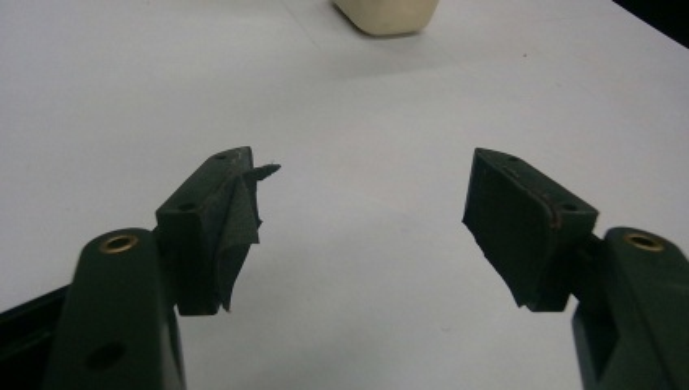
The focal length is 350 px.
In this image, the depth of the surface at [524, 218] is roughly 84mm.
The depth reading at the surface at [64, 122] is 187mm.
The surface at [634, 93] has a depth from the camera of 367mm.
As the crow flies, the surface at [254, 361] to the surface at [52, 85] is 194mm.
